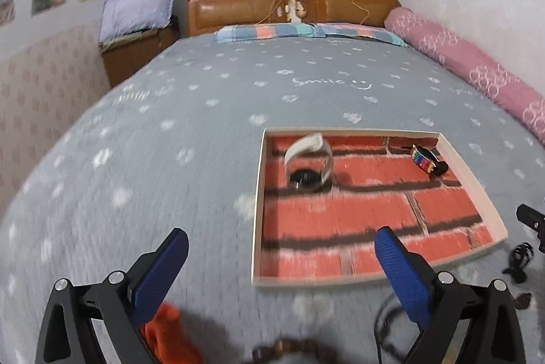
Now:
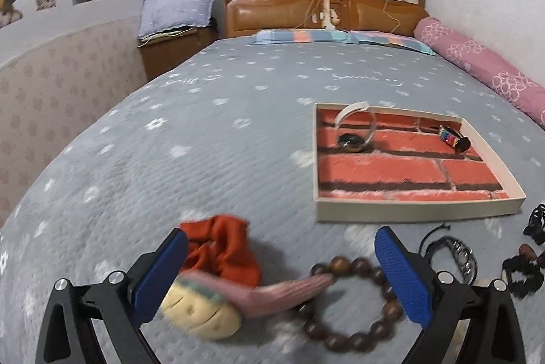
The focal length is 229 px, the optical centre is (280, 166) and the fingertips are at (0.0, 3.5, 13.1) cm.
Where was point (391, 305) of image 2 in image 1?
out of view
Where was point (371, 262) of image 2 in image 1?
[319, 340]
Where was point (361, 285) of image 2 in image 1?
out of view
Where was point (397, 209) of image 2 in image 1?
[354, 272]
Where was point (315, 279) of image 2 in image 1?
out of view
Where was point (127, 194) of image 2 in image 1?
[76, 251]
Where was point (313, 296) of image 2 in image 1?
out of view
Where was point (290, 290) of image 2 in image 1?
out of view
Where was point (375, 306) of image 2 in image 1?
out of view
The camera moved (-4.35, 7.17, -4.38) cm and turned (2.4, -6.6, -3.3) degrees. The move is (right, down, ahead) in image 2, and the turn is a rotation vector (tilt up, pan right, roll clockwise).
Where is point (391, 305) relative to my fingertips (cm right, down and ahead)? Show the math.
In image 1: out of view, so can't triangulate
Depth by eye ~ 14.6 cm
Right of the camera ~ 9.1 cm
Down from the camera ~ 11.4 cm
From the fingertips = (right, down, depth) - fingertips = (9.1, 11.4, 14.6) - (0.0, 3.5, 13.1) = (9.1, 7.9, 1.5) cm
Is that point where the fingertips would close? no
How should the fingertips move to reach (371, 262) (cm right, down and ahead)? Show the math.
In image 1: (319, 340)
Lens distortion: too large to triangulate
Depth by eye ~ 19.5 cm
Right of the camera ~ 8.9 cm
Down from the camera ~ 9.3 cm
From the fingertips = (right, down, depth) - fingertips = (8.9, 9.3, 19.5) - (0.0, 3.5, 13.1) = (8.9, 5.8, 6.4) cm
Is that point where the fingertips would close? no
